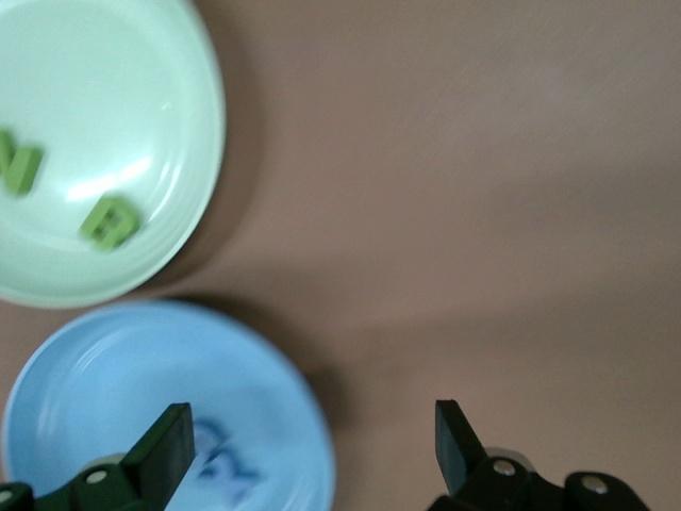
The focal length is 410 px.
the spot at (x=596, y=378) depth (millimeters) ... 242
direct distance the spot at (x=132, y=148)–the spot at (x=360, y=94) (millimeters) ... 137
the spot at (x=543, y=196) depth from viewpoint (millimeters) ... 228
